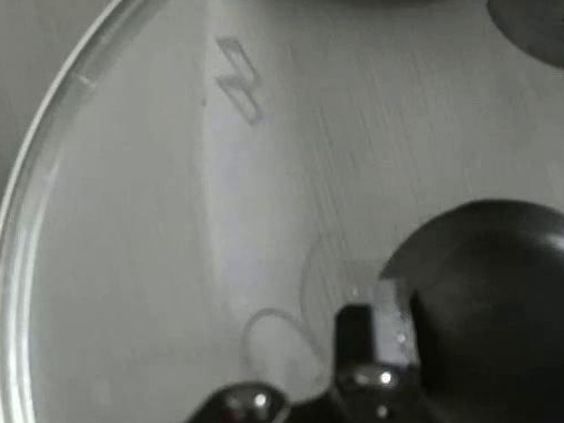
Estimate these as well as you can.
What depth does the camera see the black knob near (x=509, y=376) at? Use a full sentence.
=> The range from the camera to the black knob near (x=509, y=376) is 15.9 cm.
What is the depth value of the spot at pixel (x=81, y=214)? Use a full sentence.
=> The spot at pixel (x=81, y=214) is at a depth of 22.9 cm.
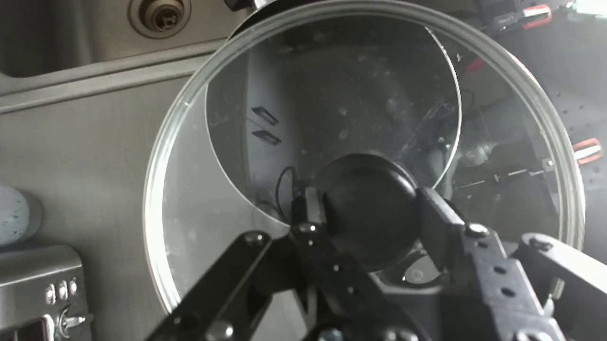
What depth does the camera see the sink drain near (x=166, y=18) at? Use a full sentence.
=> The range from the camera to the sink drain near (x=166, y=18) is 68.0 cm.
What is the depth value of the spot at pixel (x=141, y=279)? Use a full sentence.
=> The spot at pixel (x=141, y=279) is at a depth of 42.1 cm.
